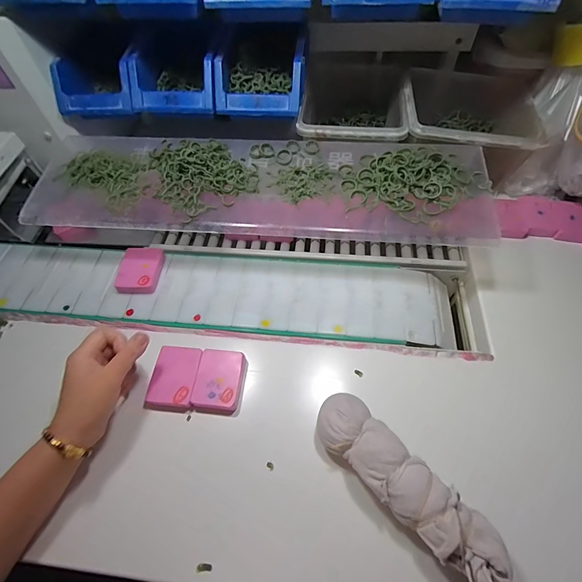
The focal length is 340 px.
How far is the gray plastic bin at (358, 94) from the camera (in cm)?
56.5
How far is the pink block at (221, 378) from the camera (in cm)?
41.2
